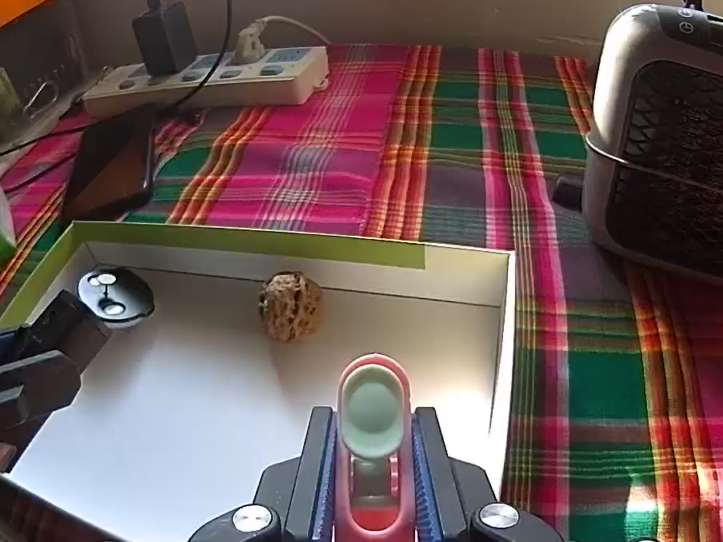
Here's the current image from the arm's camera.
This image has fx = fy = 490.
> Can you confirm whether the walnut @ (x=289, y=298) is wider than 0.063 metres? Return a boolean.
False
> camera-relative depth of the walnut @ (x=289, y=298) versus the power strip @ (x=289, y=74): farther or closer?
Closer.
